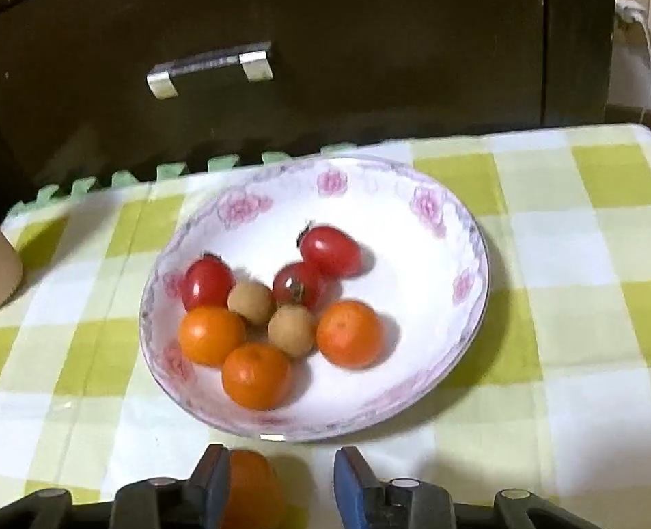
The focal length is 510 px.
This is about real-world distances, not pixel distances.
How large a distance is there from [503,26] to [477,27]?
1.8cm

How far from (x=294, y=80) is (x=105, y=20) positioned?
0.147m

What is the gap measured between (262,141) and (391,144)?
0.099 m

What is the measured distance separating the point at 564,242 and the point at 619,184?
70 mm

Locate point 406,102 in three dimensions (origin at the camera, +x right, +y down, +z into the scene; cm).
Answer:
(5.9, -11.6, 35.0)

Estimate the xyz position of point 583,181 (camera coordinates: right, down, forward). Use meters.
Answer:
(0.170, -0.060, 0.305)

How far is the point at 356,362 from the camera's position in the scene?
0.236 m

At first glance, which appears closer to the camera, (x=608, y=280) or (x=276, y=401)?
(x=276, y=401)

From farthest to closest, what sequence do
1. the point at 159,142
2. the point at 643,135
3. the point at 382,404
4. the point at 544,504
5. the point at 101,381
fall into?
the point at 159,142 > the point at 643,135 > the point at 101,381 > the point at 382,404 > the point at 544,504

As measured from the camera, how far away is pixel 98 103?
0.373 m

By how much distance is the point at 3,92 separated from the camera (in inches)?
14.40

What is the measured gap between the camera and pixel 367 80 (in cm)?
34.2

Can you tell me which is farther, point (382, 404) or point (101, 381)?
point (101, 381)

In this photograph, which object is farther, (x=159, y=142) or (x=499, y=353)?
(x=159, y=142)

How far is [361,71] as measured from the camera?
337mm

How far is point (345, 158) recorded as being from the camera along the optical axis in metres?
0.316

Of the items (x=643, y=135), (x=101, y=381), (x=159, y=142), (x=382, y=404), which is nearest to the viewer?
(x=382, y=404)

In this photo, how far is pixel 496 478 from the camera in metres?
0.203

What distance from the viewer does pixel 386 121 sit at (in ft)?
1.195

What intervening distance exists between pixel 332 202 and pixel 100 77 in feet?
0.699

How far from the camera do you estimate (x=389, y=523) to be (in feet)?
0.302

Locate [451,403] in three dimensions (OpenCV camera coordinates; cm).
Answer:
(6.1, 6.5, 23.2)

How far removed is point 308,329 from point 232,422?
6.0cm
